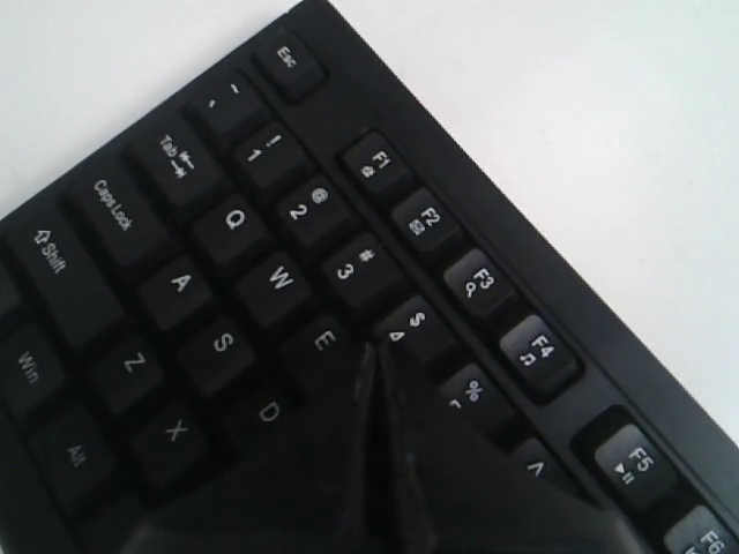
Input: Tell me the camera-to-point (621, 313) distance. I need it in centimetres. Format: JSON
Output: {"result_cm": 14.3}
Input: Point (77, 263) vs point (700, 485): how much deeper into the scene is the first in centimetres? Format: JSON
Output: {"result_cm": 2.5}
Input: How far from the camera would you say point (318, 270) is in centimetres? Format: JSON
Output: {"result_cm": 13.1}
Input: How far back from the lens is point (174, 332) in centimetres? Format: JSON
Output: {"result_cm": 13.1}
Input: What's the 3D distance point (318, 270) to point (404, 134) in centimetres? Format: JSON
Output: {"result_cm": 4.0}
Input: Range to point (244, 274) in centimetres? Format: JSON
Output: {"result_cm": 13.3}
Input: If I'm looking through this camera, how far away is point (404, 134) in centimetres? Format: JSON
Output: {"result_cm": 14.0}
